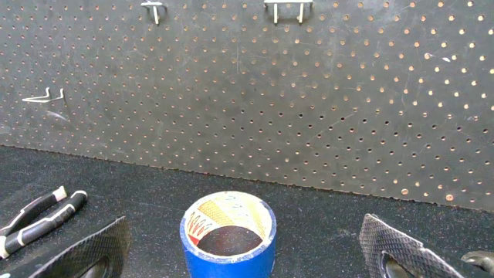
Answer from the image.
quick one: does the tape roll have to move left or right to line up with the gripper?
right

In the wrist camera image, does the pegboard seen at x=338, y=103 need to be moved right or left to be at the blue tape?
left

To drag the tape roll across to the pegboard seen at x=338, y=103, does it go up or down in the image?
up

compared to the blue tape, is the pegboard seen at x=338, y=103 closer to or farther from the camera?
farther

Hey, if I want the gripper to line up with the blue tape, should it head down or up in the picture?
down

